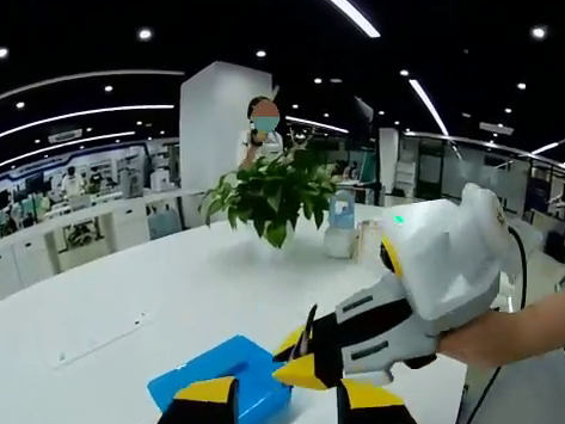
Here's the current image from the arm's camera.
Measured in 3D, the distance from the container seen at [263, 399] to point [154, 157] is 580 centimeters.
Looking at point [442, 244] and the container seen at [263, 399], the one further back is the container seen at [263, 399].
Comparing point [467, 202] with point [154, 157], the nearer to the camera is point [467, 202].
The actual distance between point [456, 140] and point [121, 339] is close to 662 centimeters.
